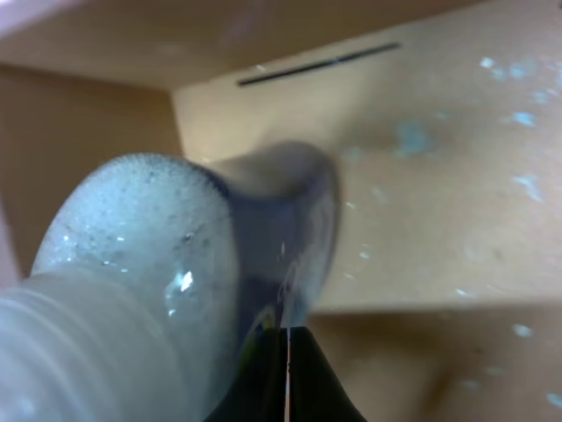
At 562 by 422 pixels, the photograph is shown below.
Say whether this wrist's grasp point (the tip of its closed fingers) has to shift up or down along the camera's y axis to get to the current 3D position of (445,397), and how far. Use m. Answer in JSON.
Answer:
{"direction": "down", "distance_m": 0.046}

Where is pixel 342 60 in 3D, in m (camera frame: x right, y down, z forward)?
(0.025, -0.060, 0.151)

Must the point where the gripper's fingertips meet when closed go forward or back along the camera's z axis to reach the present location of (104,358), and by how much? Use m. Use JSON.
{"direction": "back", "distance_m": 0.033}

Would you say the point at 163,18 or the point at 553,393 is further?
the point at 553,393

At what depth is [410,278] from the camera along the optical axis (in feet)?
0.523

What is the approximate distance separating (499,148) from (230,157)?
11.0cm

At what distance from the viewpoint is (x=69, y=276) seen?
71 millimetres

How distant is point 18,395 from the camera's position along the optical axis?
0.058 metres

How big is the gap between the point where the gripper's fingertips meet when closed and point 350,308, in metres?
0.082

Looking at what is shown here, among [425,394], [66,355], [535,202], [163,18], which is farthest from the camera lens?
[425,394]

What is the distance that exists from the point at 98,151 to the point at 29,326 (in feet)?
0.262

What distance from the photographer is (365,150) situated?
0.511 ft

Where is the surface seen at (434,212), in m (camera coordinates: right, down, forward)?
(0.062, 0.001, 0.152)

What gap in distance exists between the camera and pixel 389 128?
15.1 cm

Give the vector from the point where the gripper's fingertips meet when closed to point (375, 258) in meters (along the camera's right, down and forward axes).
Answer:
(0.041, -0.014, 0.068)

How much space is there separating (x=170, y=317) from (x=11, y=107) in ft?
0.250

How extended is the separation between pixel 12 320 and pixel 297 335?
5.4cm

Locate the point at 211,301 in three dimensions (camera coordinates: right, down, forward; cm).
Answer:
(-1.4, 1.8, 7.5)

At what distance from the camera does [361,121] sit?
0.505 ft

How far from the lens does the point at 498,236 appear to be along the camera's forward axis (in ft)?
0.479

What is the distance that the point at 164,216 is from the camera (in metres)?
0.076

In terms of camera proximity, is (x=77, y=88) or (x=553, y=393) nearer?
(x=77, y=88)

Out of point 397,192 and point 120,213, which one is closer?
point 120,213

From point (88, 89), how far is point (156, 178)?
0.229 feet

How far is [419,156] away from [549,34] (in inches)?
2.28

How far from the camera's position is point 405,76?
0.478ft

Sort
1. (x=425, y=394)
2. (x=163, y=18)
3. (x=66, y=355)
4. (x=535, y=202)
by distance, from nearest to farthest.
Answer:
(x=66, y=355) < (x=163, y=18) < (x=535, y=202) < (x=425, y=394)
